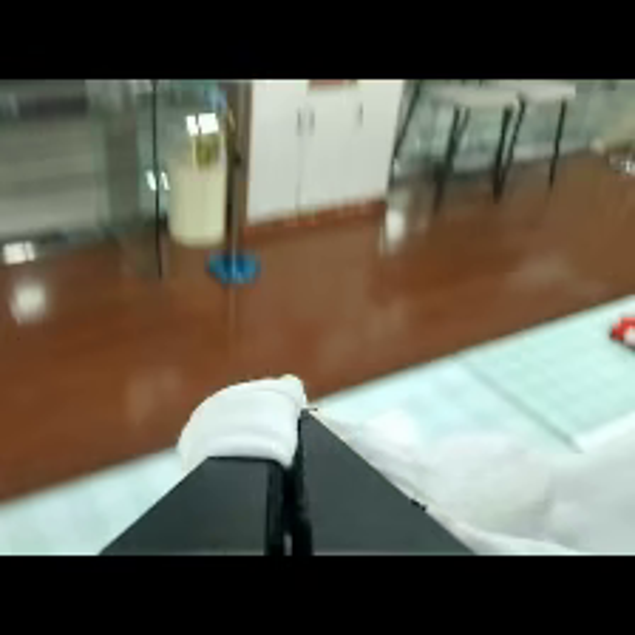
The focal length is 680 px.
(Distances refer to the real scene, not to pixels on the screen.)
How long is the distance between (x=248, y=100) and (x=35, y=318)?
3.846 ft

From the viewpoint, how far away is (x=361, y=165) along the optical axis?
3.105 m

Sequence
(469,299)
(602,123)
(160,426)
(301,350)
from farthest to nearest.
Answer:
(602,123) > (469,299) > (301,350) > (160,426)

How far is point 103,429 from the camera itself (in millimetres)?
1797

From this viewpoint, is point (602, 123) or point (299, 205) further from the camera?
point (602, 123)

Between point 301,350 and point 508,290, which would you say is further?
point 508,290

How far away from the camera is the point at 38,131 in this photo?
2.440m

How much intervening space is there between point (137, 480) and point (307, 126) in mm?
2147

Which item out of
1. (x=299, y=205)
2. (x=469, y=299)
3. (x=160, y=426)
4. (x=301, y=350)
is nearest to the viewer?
(x=160, y=426)

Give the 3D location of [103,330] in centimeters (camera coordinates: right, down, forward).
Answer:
(-61.5, 0.6, 218.0)

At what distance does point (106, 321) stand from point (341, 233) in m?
1.165

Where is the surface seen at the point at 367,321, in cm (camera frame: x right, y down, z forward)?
(25.0, -2.4, 238.9)

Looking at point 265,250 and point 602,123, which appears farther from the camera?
point 602,123

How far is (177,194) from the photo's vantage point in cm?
262.0

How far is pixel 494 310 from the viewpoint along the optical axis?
2526 millimetres

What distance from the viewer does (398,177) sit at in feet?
10.877

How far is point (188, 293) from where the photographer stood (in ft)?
7.939

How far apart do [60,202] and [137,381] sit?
0.974 m

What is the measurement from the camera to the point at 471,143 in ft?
11.324

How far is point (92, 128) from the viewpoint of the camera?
2.518m

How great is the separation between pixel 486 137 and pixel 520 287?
1.140 m

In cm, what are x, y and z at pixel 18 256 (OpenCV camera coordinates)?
(-102.9, -26.7, 252.6)

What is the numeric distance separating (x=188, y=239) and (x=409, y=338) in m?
0.982
